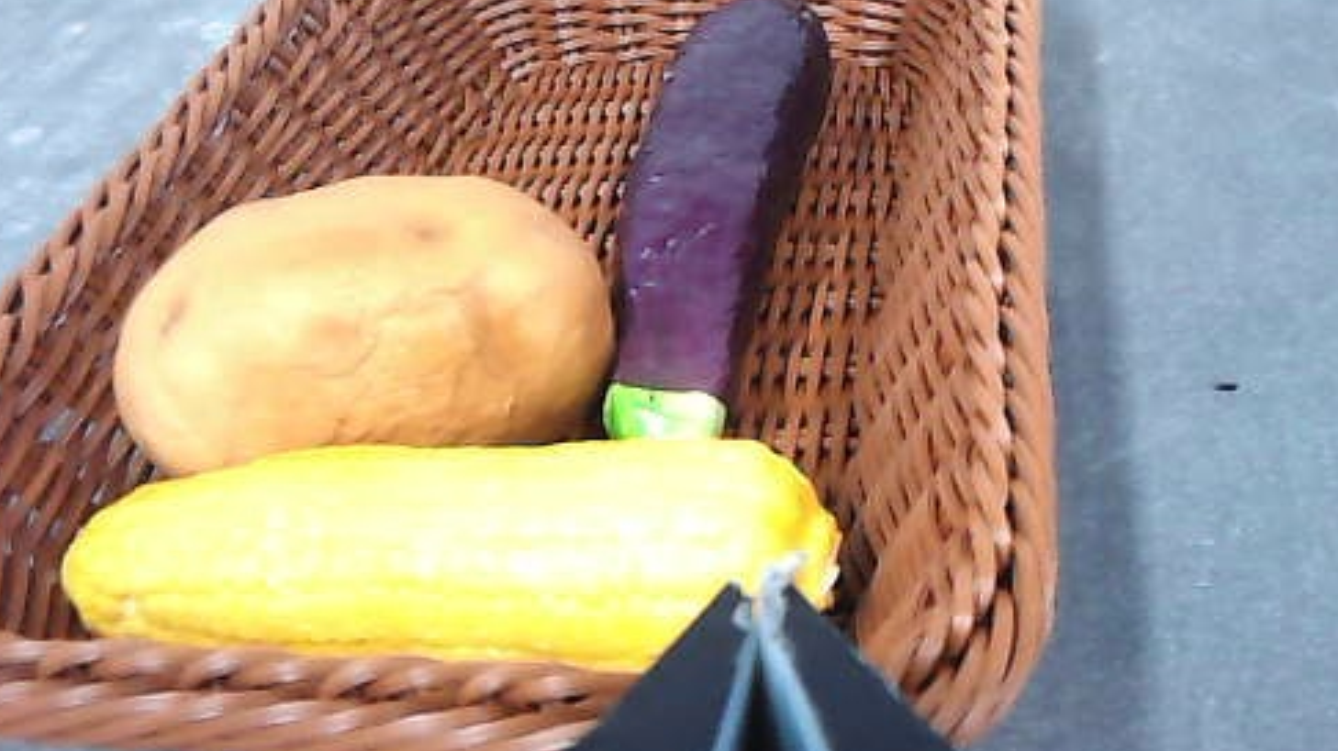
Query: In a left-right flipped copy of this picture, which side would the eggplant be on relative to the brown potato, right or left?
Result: Left.
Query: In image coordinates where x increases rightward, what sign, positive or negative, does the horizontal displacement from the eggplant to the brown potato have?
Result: Negative.
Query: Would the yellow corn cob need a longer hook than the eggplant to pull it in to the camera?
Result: No.
